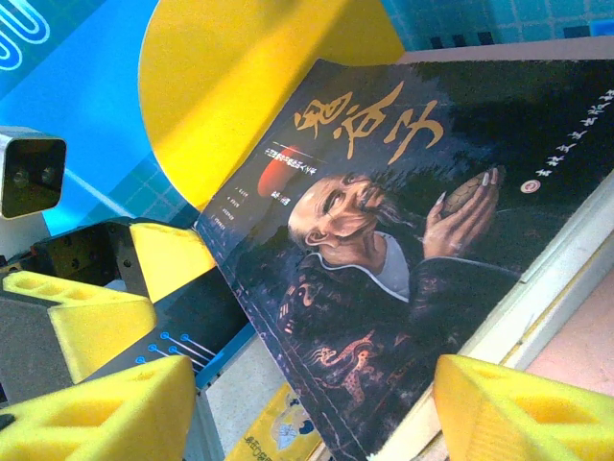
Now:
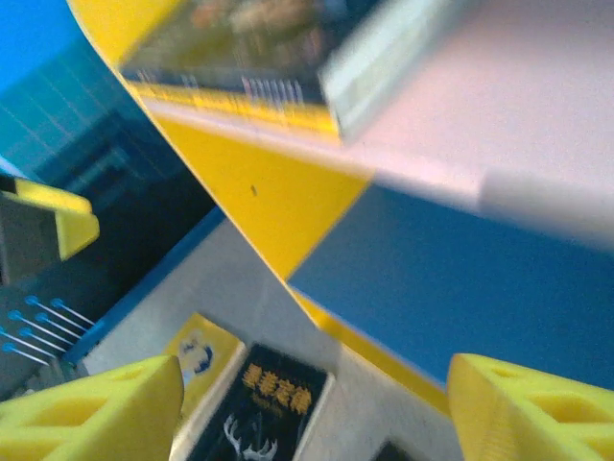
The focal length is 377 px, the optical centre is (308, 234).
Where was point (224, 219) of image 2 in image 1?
hidden
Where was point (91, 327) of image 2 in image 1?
[213, 357]
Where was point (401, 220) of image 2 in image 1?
hidden
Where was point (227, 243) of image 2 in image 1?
hidden
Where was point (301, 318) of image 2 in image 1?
hidden
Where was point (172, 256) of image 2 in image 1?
hidden
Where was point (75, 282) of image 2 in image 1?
[198, 320]
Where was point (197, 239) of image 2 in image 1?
hidden
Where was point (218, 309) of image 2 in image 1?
hidden
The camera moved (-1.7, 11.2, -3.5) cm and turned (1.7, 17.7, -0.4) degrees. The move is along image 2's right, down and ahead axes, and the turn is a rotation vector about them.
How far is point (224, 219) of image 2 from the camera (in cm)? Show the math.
Same point in image 1: hidden, so can't triangulate
Depth: about 83.4 cm
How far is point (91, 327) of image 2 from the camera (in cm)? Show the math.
Same point in image 1: (213, 357)
Lens distortion: small
Corrected for the turn = (213, 357) rotated by (-1.7, -17.7, 0.4) degrees = (71, 387)
Shift in y = 387 - 327 = 60 px
Pixels from centre = 387 - 234 = 153 px
Depth = (focal length * move down - pixels from centre * move ahead) / shift = (377 * 11.2 - 153 * (-3.5)) / 60 = (4222.4 - (-535.5)) / 60 = 4757.9 / 60 = 79.3 cm
